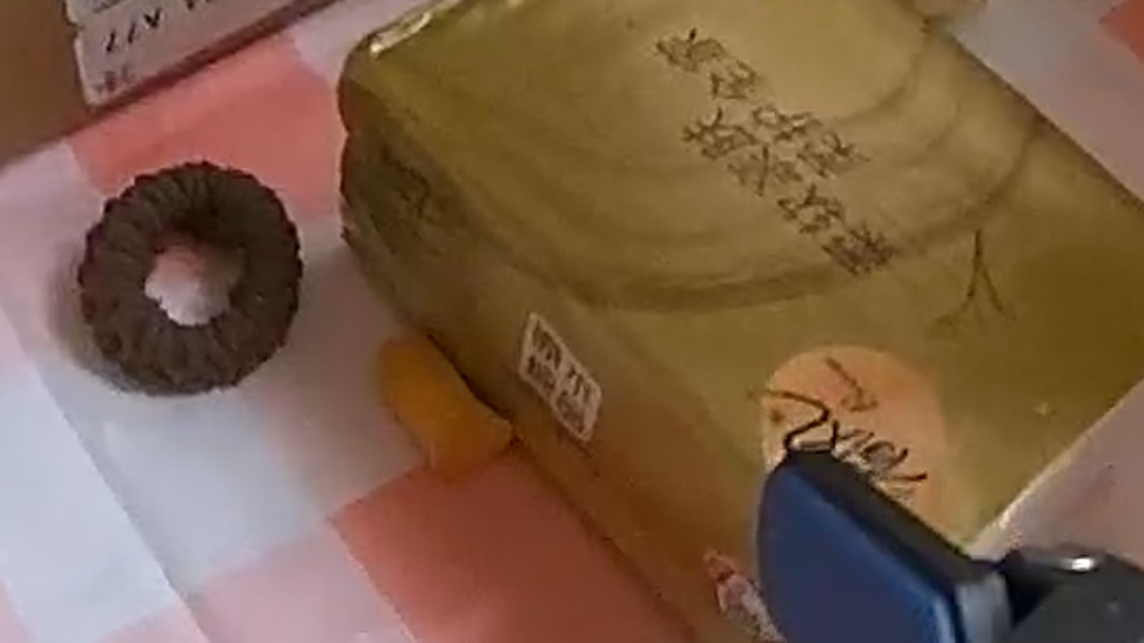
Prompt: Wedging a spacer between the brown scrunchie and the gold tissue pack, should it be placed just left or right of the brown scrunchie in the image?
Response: right

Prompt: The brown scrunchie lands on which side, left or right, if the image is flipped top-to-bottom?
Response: left

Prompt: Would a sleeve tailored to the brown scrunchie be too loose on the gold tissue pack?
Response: no

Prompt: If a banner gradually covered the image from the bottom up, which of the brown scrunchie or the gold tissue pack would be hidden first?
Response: the brown scrunchie

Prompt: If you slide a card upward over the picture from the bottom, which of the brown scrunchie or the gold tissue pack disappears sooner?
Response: the brown scrunchie

